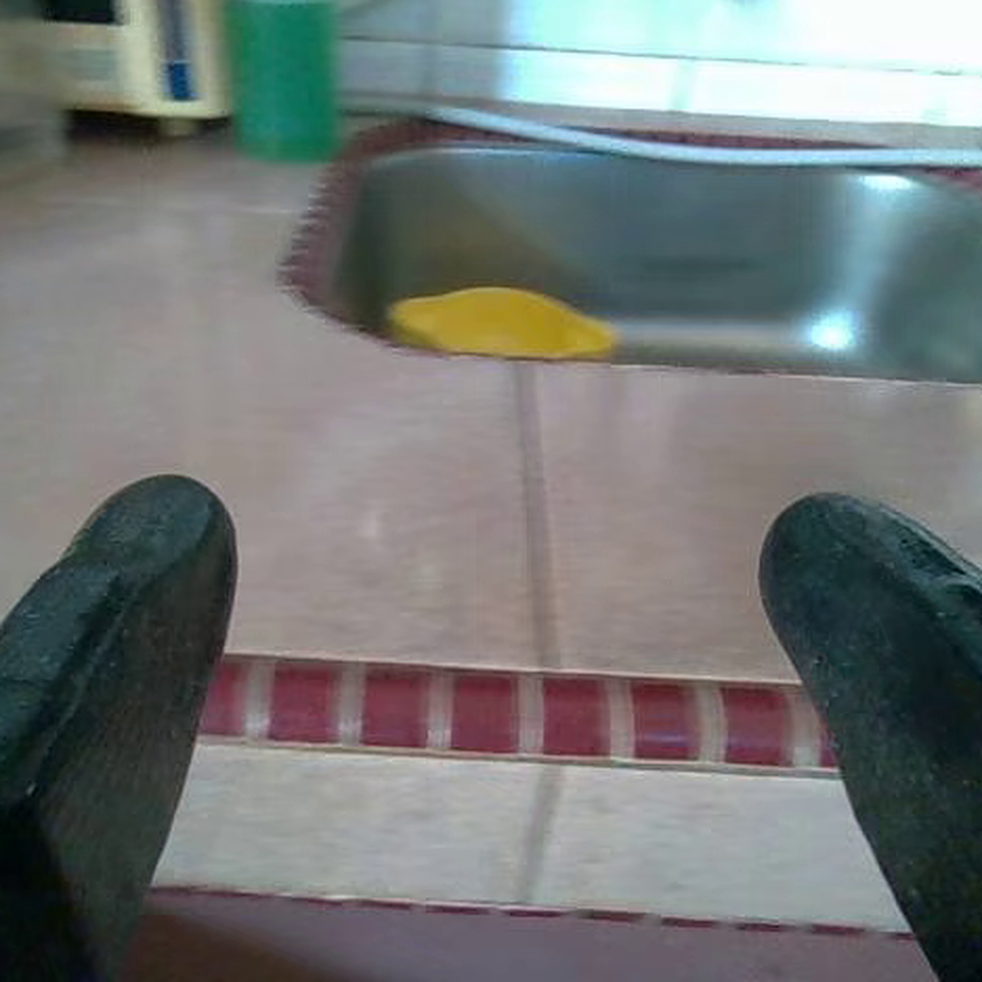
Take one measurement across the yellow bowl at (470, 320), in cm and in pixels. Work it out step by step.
True size ≈ 14.7 cm
Opposite edges: (389, 316), (611, 327)
Apparent size = √((611 - 389)² + (327 - 316)²) = 222 px
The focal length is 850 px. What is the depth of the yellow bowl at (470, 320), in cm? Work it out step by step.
Depth = focal length × true size / apparent size = 850 × 14.7 / 222 = 56.3 cm
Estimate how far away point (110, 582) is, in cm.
7.5
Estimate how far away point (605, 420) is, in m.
0.268
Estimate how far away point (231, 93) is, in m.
0.468
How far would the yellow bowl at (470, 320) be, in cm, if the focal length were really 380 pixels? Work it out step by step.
Depth = focal length × true size / apparent size = 380 × 14.7 / 222 = 25.2 cm
